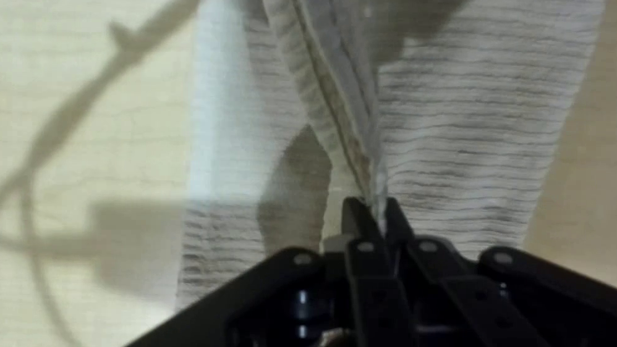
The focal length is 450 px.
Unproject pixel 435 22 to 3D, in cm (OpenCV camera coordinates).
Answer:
(5.7, -6.8, 20.8)

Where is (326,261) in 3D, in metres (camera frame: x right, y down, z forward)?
(0.005, 0.025, 0.128)

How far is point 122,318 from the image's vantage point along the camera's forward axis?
240mm

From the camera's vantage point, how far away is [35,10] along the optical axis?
0.19 meters

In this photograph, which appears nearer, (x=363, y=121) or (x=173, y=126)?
(x=363, y=121)

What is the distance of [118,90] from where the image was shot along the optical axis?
20.6 centimetres

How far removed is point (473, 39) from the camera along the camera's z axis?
0.21m

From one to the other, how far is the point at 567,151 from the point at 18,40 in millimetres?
275

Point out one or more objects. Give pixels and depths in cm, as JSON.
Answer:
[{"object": "tan towel", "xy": [475, 136], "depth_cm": 22.6}]

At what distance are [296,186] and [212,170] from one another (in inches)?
1.67

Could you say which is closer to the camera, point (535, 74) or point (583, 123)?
point (535, 74)

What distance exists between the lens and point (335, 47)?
163mm

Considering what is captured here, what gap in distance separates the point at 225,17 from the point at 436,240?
13.7 centimetres

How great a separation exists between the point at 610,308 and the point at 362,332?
2.30 inches

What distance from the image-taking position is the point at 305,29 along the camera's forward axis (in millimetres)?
162

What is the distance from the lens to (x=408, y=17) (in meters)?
0.21

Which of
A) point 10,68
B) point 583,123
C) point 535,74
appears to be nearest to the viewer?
point 10,68

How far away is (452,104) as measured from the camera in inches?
8.65
